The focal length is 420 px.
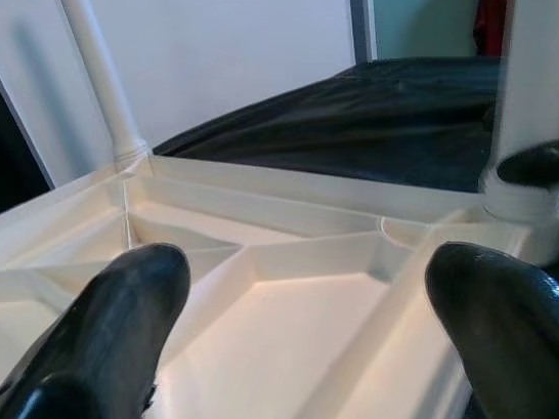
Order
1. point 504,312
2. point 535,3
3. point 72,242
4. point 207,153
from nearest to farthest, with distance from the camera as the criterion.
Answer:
point 504,312 < point 535,3 < point 72,242 < point 207,153

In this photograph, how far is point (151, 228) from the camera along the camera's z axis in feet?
1.19

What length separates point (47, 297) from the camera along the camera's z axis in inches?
10.78

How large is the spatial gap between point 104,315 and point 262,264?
18.9cm

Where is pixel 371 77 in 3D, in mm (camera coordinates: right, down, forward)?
(165, -238, 766)

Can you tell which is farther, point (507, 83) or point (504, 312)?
point (507, 83)

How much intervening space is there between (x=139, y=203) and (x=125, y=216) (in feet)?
0.10

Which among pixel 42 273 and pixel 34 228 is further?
pixel 34 228

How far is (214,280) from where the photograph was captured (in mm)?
231

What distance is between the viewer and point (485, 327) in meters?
0.08

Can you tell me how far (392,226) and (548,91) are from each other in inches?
4.35

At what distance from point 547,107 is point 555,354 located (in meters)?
0.21

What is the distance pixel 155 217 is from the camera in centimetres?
37.8

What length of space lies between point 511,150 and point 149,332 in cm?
23.8

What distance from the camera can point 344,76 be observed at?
0.81 m

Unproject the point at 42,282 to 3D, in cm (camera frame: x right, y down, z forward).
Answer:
(-16.1, 4.9, 28.0)

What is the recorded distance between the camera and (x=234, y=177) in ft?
1.25

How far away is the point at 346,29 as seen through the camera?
35.96 inches

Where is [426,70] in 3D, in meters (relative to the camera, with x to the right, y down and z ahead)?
(0.251, -0.238, 0.725)

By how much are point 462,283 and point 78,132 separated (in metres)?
0.63

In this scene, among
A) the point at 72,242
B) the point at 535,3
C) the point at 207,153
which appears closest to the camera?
the point at 535,3

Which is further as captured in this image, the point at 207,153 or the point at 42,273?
the point at 207,153

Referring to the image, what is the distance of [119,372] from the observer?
2.63 inches
